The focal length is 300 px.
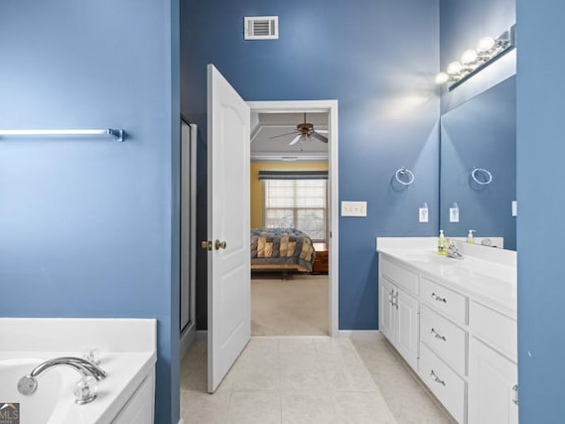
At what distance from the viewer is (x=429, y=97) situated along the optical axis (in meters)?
2.75

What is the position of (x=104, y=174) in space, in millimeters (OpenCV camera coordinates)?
(-806, -171, 1334)

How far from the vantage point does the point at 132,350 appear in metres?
1.32

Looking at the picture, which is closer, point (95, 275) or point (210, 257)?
point (95, 275)

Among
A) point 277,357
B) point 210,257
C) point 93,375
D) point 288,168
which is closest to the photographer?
point 93,375

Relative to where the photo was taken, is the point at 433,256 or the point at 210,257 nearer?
the point at 210,257

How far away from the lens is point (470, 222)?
235cm

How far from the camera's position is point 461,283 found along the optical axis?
1525mm

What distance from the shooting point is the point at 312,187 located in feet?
25.6

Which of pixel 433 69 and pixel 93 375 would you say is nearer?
pixel 93 375

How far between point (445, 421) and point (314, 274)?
3687 mm

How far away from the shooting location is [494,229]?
2.10 metres

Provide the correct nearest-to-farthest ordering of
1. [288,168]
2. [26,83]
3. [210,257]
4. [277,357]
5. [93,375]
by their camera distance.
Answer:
[93,375], [26,83], [210,257], [277,357], [288,168]

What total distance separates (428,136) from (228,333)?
2393 mm

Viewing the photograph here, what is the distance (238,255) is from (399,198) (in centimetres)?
154

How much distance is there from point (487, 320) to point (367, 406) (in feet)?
2.98

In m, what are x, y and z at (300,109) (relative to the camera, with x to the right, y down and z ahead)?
(0.16, -0.94, 2.75)

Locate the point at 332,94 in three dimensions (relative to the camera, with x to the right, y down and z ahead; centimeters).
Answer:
(45, -106, 273)

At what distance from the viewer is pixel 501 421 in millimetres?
1263

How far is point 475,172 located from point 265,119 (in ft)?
11.2

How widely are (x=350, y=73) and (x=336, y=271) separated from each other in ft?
5.89

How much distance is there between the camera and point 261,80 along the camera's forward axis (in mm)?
2716

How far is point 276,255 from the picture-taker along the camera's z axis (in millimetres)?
4917
